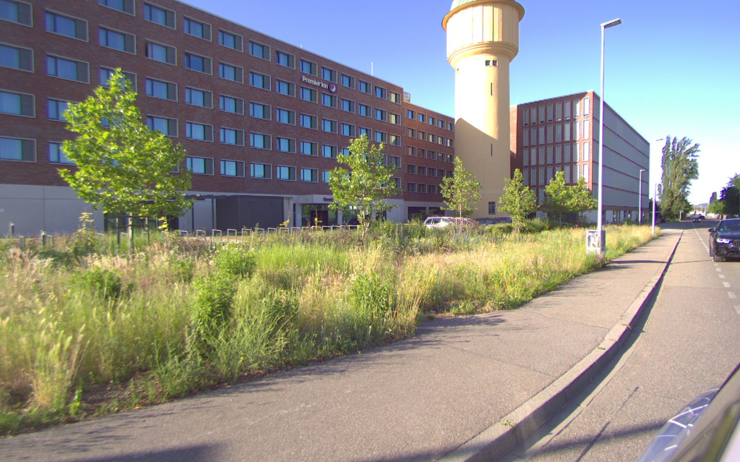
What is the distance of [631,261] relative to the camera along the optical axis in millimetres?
15305

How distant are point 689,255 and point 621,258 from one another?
5393 mm

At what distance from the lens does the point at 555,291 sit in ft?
28.7

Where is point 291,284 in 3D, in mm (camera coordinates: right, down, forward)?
(-1369, 906, 6906)

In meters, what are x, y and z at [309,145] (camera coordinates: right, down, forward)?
(-7.07, -9.66, 46.24)

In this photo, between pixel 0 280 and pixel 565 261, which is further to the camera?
pixel 565 261

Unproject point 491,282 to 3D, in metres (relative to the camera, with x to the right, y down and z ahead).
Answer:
(2.66, 1.09, 8.79)

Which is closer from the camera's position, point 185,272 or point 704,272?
point 185,272

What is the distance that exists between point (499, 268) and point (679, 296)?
12.4 ft

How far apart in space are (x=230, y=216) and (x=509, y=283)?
27.3 meters

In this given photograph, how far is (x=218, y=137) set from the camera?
3729cm

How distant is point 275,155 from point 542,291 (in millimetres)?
37463

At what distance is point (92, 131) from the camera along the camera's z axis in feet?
35.5

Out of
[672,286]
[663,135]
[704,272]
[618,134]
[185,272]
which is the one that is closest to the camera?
[185,272]

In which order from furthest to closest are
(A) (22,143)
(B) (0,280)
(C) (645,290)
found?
(A) (22,143), (C) (645,290), (B) (0,280)

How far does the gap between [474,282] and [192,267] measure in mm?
5816

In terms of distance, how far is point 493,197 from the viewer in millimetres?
59773

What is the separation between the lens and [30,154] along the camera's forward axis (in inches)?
1067

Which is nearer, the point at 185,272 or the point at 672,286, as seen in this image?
the point at 185,272

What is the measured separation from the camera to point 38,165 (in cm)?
2741

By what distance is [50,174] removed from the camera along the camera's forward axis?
27.9 meters

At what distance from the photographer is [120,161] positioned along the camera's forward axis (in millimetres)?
10180

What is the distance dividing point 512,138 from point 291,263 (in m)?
71.0
